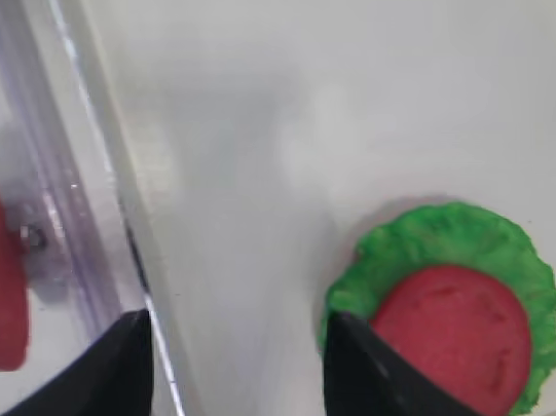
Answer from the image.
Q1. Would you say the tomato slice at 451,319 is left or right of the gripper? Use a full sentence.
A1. For alignment with the tomato slice at 451,319, the direction of travel is right.

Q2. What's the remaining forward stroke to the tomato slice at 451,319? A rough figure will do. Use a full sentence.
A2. Ignoring sideways offset, the tomato slice at 451,319 is ahead of the fingertips along the tool axis by 8 centimetres.

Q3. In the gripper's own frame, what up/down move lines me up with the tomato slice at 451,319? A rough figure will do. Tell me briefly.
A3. Move the gripper 5 centimetres down.

